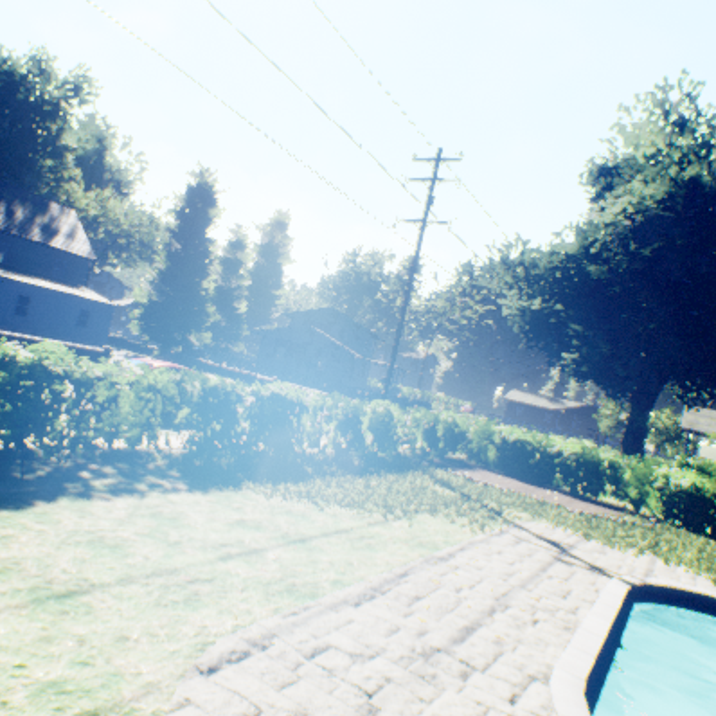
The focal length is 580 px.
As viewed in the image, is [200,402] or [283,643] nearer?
[283,643]

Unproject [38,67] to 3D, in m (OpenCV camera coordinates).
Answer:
(-33.83, -30.76, 56.01)

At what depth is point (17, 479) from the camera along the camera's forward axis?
7965 mm

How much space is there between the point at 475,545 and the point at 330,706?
22.8 feet

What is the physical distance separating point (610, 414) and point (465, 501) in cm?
6510

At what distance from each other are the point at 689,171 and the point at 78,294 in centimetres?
4130

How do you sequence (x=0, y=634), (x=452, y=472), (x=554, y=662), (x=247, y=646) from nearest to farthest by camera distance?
(x=0, y=634) → (x=247, y=646) → (x=554, y=662) → (x=452, y=472)

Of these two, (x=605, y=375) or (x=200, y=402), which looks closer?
(x=200, y=402)

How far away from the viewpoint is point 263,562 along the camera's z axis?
7.45 meters

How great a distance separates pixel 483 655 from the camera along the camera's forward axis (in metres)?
6.52

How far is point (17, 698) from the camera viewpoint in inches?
148

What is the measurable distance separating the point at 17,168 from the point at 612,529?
183 ft

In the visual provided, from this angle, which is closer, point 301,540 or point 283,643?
point 283,643

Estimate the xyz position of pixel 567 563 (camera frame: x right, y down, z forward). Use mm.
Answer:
(3928, 3899, 11756)

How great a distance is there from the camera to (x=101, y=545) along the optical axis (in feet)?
21.4

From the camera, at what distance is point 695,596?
40.0 ft

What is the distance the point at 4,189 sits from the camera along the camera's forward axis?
44.0 meters

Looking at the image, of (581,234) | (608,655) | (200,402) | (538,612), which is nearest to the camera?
(538,612)

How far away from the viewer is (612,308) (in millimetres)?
33287

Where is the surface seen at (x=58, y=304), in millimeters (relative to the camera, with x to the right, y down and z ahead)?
(-22469, -3989, 40782)

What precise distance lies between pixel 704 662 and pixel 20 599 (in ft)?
41.1

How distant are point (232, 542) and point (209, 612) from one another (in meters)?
2.16

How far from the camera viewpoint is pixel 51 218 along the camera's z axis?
46624 millimetres
